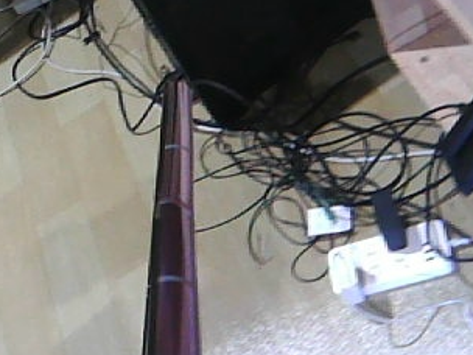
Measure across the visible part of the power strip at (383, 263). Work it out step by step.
Actual span ≈ 19.0 cm
Edge pixels: (330, 280), (449, 244)
Span in pixels = sqrt((449 - 330)^2 + (280 - 244)^2) = 124 px
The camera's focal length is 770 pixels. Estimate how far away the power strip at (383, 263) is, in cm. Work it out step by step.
Depth = focal length * actual span / span in pixels = 770 * 19.0 / 124 = 118.0 cm
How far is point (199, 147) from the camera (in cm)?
156.4
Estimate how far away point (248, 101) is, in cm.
153.1
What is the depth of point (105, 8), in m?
1.904
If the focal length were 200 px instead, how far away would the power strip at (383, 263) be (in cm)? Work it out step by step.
Depth = focal length * actual span / span in pixels = 200 * 19.0 / 124 = 30.6 cm
